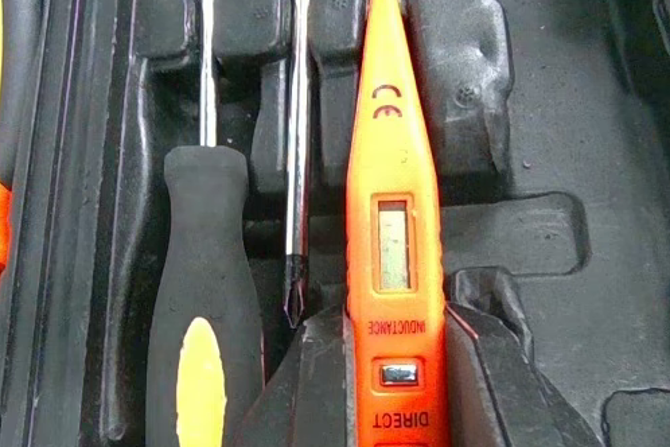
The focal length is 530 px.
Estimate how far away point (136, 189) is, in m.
0.107
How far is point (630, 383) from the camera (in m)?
0.108
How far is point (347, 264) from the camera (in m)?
0.090
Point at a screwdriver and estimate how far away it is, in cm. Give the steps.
Position in the image: (397, 303)
Edge pixels: (347, 245), (439, 240)
Span in the image = sqrt((439 - 347)^2 + (245 - 240)^2) = 92 px
Actual span ≈ 1.5 cm
Depth = focal length * actual span / span in the image = 530 * 1.5 / 92 = 8.6 cm
